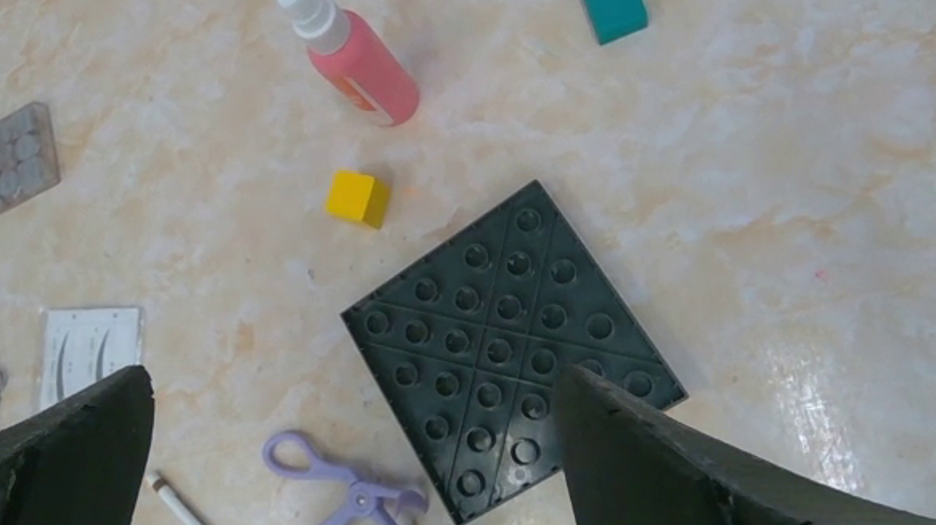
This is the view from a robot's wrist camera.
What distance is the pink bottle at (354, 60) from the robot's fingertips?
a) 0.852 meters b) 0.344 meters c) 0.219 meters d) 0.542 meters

c) 0.219 meters

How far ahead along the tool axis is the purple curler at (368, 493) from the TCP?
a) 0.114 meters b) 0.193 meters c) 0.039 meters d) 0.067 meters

d) 0.067 meters

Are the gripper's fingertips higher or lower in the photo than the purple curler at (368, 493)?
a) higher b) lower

a) higher

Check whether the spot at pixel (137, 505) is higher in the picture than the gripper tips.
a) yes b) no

b) no

